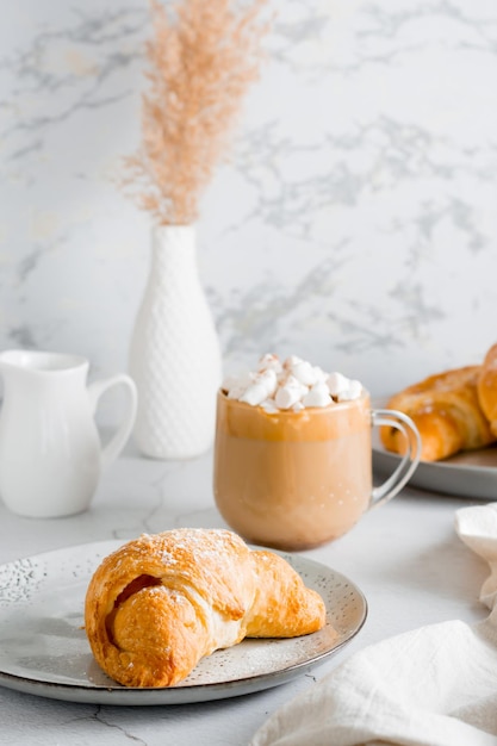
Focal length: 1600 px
When sizing up the glass mug and the white ceramic vase, the larger one is the white ceramic vase.
From the image, the width of the glass mug handle at (407, 458) is estimated at 3.4 centimetres.
Relative to the camera, the white ceramic vase sits at a depth of 106.7 centimetres.
A gripper closing on the white ceramic vase needs an opening of about 5.9 centimetres.
